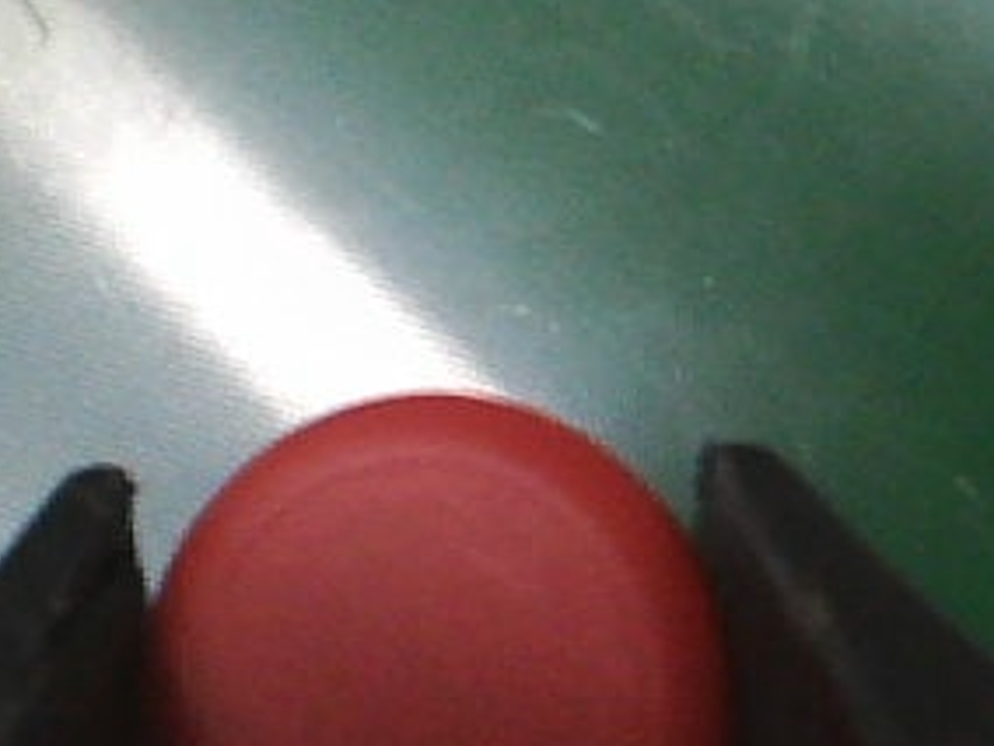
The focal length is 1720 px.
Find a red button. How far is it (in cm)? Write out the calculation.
Location: (439, 646)
Endpoints: (152, 700), (726, 700)
Span in the image = 726 - 152 = 574 px
Actual span: about 3.4 cm
Distance = focal length * actual span / span in the image = 1720 * 3.4 / 574 = 10.2 cm
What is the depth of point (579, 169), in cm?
19.3
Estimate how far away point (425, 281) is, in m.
0.19
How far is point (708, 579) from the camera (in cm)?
10.8
